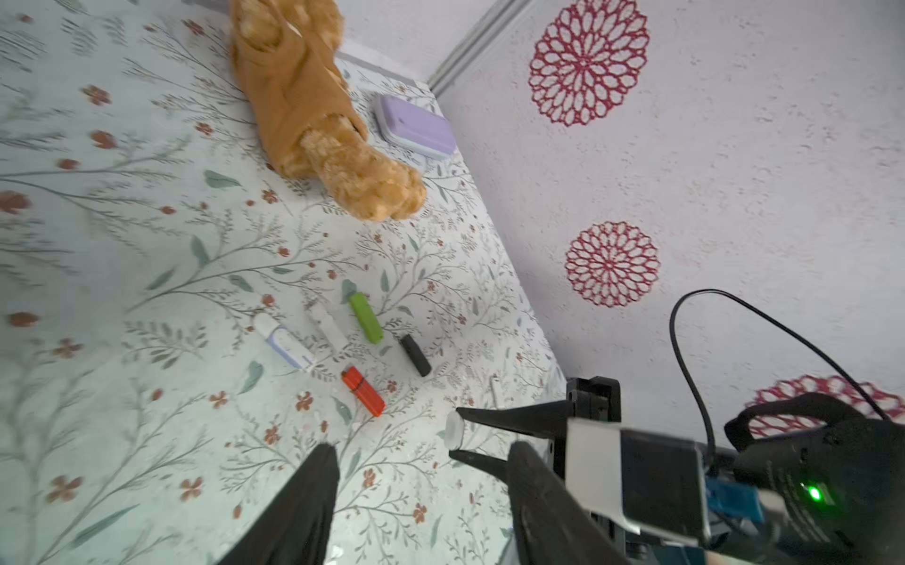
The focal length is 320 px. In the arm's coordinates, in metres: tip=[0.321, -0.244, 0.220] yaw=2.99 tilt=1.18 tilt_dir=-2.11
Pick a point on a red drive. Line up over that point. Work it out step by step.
Red drive: at (359, 387)
Going straight down, the gripper lands at: (224, 478)
Offset right in the picture ≈ 0.103 m
Offset up in the picture ≈ 0.080 m
Picture right, in the arm's axes = (cos(yaw), sin(yaw)) = (cos(2.99), sin(2.99)) = (-0.989, 0.151)
Picture up, in the arm's axes = (-sin(yaw), cos(yaw)) = (-0.151, -0.989)
Move = offset right × picture right + offset up × picture up = 0.103 × (-0.989, 0.151) + 0.080 × (-0.151, -0.989) = (-0.114, -0.064) m
Goal = tip + move = (0.321, -0.244) + (-0.114, -0.064) = (0.207, -0.308) m
Length of the move = √((-0.114)² + (-0.064)²) = 0.131 m
Lined up already (within 0.02 m)? 0.131 ≥ 0.02, so no
